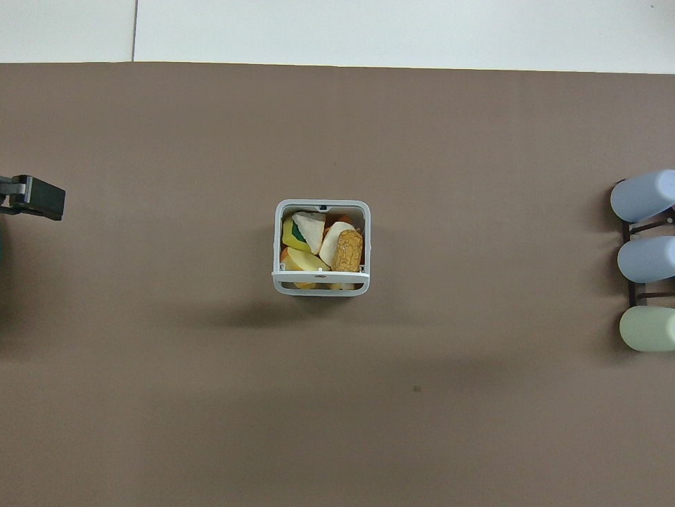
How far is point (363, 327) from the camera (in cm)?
85.9
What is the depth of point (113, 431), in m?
0.823
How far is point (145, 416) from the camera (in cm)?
83.9
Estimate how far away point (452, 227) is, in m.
0.893
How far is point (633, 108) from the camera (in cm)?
92.7
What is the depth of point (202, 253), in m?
0.880
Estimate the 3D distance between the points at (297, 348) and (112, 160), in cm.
48.9
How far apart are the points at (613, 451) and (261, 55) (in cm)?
96.9
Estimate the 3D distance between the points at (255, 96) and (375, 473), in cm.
71.8
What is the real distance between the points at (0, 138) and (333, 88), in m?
0.633
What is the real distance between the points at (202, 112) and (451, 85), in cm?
48.1
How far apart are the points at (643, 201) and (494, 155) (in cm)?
25.7
